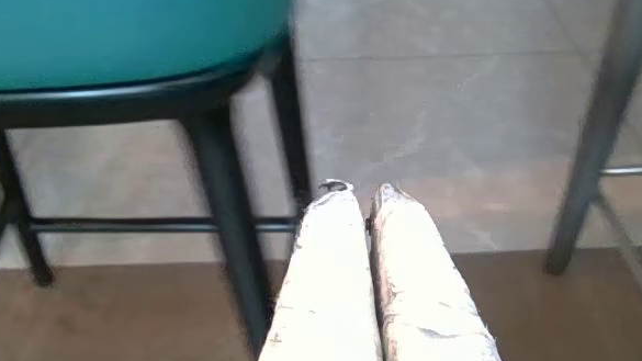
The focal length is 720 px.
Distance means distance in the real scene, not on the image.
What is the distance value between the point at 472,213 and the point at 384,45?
1.960 ft

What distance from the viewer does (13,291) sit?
1042mm

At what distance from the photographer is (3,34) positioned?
357 millimetres

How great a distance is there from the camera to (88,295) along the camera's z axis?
1.033m

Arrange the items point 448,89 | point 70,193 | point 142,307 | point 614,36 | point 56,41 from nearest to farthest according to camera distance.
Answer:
point 56,41
point 614,36
point 142,307
point 70,193
point 448,89

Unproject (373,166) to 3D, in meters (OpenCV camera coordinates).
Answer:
(0.093, -0.022, 1.278)

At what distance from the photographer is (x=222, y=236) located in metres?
0.522

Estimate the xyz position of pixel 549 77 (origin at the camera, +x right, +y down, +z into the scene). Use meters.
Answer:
(0.469, -0.208, 1.502)

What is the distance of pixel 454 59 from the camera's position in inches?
61.96

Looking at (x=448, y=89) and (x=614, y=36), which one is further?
(x=448, y=89)

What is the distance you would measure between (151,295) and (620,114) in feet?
2.216

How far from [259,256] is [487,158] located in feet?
2.697

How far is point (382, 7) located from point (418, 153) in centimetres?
60.6

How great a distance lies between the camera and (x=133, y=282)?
1.053 metres

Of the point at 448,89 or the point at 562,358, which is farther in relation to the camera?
the point at 448,89

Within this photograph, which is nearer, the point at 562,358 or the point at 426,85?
the point at 562,358

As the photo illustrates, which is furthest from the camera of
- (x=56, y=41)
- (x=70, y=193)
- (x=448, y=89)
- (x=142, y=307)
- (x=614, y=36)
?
(x=448, y=89)

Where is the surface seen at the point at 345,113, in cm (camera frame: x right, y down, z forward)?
(4.7, -12.7, 141.7)

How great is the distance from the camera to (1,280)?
1060mm

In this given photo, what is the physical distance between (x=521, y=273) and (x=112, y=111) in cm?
79.7

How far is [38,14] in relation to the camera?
35.0 centimetres

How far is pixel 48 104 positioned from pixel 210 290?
676mm

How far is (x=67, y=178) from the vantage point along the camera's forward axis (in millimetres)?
1247
